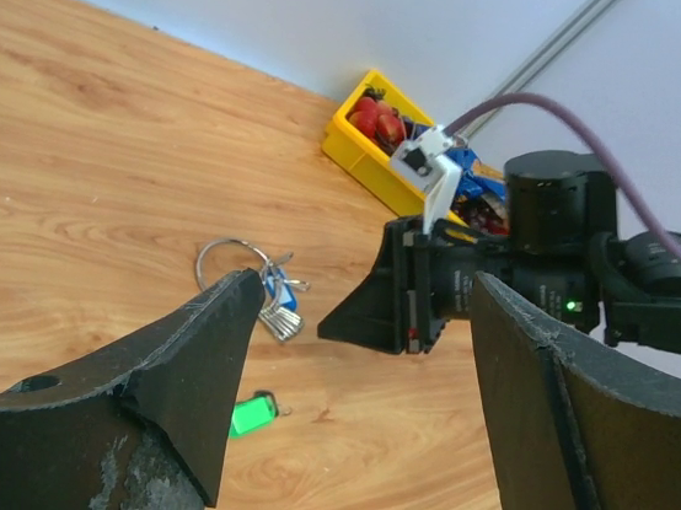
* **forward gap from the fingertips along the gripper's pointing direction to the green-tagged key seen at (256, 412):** 6 cm
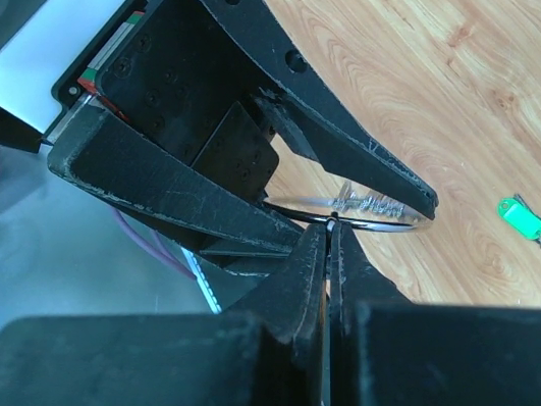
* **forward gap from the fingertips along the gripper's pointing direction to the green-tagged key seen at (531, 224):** 16 cm
